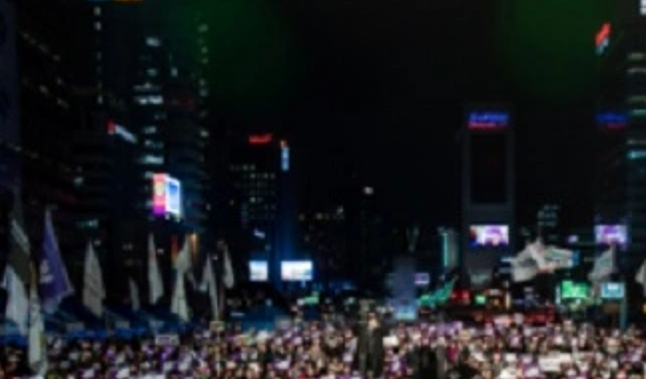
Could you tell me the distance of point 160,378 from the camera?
83.6 ft

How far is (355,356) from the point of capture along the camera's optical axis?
36.2 meters

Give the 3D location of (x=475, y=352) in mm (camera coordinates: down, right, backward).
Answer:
(5734, 5361, -34113)

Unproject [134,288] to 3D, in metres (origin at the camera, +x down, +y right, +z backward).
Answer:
(4.77, -8.82, -48.41)

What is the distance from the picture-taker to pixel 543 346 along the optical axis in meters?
34.8

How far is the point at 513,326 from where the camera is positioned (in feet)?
166

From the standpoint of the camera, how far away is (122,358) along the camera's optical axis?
34634mm

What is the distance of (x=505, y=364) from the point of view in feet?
93.6

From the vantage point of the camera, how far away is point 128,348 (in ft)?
134

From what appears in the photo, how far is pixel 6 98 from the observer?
60.5 metres

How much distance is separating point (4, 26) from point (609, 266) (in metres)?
37.1

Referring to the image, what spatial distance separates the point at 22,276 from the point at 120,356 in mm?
14728

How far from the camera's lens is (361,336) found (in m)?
34.6

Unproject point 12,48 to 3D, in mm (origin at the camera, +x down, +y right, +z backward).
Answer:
(-7982, -17699, -61565)
